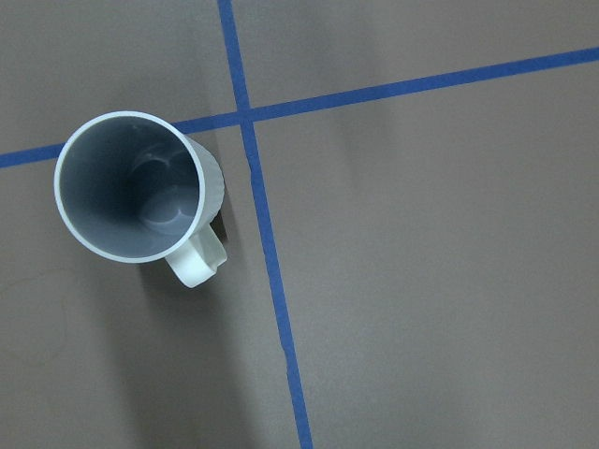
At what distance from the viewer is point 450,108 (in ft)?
1.099

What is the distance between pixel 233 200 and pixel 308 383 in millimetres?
161

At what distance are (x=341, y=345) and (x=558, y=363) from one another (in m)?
0.182

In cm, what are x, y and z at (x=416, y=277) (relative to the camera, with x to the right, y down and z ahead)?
(9.3, 4.4, 34.7)

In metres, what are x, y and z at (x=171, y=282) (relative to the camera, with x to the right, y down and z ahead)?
(-0.102, 0.047, 0.343)

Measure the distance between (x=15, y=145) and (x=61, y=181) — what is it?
0.127m

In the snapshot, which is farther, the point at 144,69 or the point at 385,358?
the point at 385,358

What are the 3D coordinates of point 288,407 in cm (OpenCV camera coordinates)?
(-1.0, 15.1, 35.5)

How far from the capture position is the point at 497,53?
33.2 cm

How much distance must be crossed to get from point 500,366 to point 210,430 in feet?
0.802

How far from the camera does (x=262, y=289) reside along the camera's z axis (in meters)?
0.345

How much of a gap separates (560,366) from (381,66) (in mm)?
285

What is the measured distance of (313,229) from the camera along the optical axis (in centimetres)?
34.2

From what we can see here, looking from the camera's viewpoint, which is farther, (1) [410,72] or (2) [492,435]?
(2) [492,435]

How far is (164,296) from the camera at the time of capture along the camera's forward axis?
0.344 metres

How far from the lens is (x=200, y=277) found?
0.859 feet

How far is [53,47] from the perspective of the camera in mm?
322

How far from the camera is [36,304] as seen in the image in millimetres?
341

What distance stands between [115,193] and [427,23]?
0.263 meters

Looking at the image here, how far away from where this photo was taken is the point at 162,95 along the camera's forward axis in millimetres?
328
